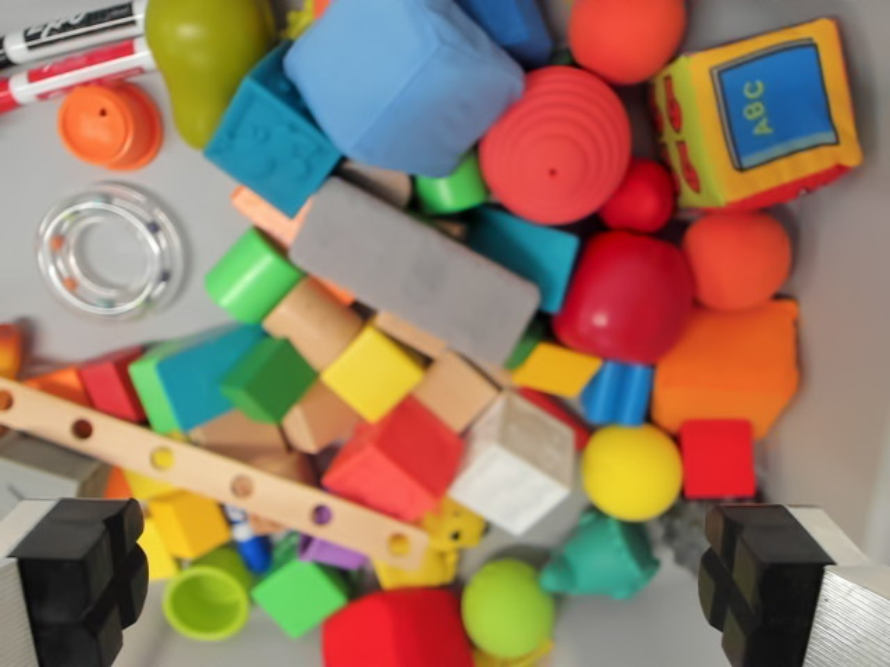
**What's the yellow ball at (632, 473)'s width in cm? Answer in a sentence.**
The yellow ball at (632, 473) is approximately 5.9 centimeters in width.

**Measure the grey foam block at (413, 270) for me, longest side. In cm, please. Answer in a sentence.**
The overall length of the grey foam block at (413, 270) works out to 12.7 centimeters.

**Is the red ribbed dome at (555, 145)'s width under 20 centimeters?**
Yes.

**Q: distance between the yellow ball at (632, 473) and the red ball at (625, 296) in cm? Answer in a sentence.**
Measured in 3D, the distance from the yellow ball at (632, 473) to the red ball at (625, 296) is 11.1 centimeters.

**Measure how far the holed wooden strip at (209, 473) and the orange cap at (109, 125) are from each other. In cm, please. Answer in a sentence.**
The holed wooden strip at (209, 473) and the orange cap at (109, 125) are 19.7 centimeters apart.

